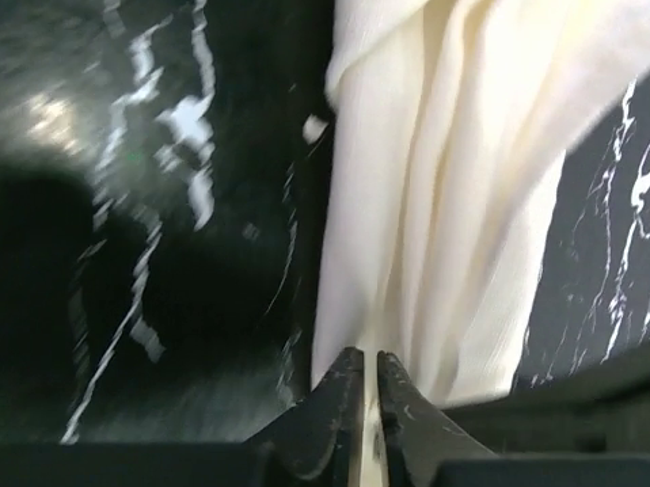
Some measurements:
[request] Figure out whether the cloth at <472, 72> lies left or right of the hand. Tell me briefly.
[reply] To center on the cloth at <472, 72>, the arm must translate right.
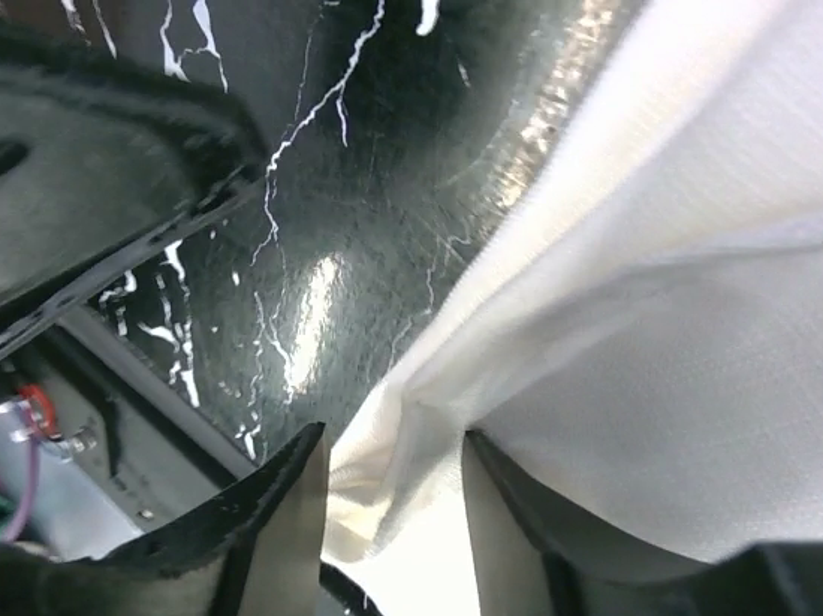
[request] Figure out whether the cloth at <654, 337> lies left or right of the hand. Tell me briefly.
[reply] To center on the cloth at <654, 337>, the arm must translate right.
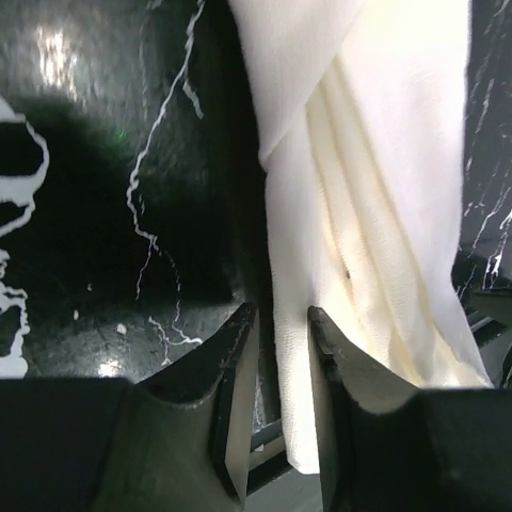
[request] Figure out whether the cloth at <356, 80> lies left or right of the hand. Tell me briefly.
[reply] To center on the cloth at <356, 80>, the arm must translate right.
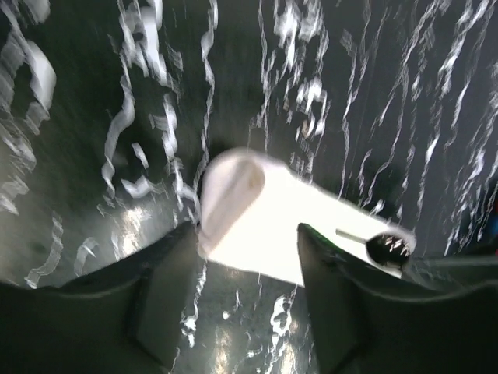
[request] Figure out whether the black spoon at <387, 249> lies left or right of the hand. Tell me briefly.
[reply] To center on the black spoon at <387, 249>, the arm must translate right.
